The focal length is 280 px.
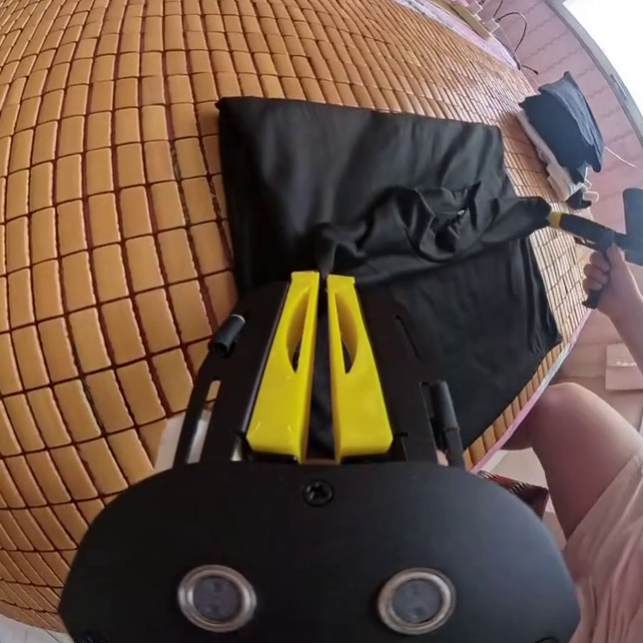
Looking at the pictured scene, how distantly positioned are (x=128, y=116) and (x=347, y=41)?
33.1 cm

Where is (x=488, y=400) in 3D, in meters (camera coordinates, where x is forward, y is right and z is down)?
(0.303, 0.201, 0.103)

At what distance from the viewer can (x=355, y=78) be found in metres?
0.271

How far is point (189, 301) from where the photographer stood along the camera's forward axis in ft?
0.601

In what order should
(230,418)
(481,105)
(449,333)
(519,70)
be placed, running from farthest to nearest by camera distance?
(519,70) > (481,105) > (449,333) > (230,418)

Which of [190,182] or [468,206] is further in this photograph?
[468,206]

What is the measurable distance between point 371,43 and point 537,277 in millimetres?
476

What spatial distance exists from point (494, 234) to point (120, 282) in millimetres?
406

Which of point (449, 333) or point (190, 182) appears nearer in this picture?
point (190, 182)

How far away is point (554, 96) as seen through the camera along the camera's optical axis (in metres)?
0.369

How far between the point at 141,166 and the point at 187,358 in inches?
5.98

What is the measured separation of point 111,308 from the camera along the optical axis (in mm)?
159

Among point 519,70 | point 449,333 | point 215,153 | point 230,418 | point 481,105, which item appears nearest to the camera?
point 230,418

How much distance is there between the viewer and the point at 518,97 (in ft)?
1.851

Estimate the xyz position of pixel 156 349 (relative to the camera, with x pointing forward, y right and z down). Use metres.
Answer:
(0.171, -0.110, 0.022)

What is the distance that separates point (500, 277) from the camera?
12.97 inches

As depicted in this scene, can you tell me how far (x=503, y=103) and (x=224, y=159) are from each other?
0.750 m

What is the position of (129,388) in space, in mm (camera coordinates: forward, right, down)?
(161, -127, 49)

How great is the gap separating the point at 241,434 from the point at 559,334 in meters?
0.535

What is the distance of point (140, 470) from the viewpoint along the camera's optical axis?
0.159 m

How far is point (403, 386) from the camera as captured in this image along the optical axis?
0.076 metres

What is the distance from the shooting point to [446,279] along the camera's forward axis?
28.5 cm

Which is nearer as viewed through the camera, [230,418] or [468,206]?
[230,418]
